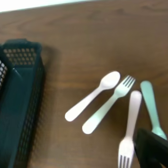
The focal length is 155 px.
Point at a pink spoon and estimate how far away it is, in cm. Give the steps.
Pixel: (94, 96)
Opposite edges: (67, 121), (119, 72)
Apparent size = sqrt((119 - 67)^2 + (121 - 72)^2) = 71 px
Physical size ≈ 16.6 cm
Depth = focal length * physical size / apparent size = 155 * 16.6 / 71 = 36.2 cm
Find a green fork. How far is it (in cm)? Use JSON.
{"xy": [108, 105], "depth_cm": 33.4}
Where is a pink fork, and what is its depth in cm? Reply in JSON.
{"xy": [130, 122], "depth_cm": 30.9}
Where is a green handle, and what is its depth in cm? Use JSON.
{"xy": [151, 108], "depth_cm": 31.1}
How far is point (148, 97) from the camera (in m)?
0.32
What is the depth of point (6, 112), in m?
0.37
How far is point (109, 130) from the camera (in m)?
0.31
